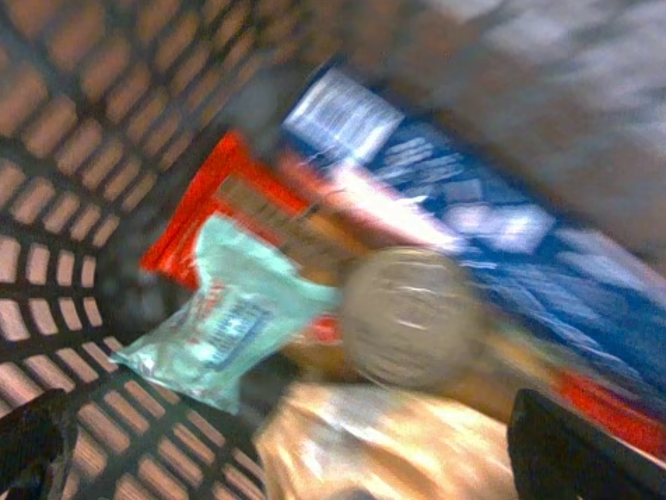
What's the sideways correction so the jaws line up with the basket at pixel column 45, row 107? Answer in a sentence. The side-to-side move that centers the gripper on the basket is 10.6 cm left.
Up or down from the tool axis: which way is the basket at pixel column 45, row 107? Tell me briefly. Move up.
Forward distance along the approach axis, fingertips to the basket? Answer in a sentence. The forward offset of the basket from the gripper's fingertips along the gripper's axis is 12.4 cm.
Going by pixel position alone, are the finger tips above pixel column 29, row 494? Yes.
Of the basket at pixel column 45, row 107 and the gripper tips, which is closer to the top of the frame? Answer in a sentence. The basket at pixel column 45, row 107 is nearer the top of the frame than the gripper tips.
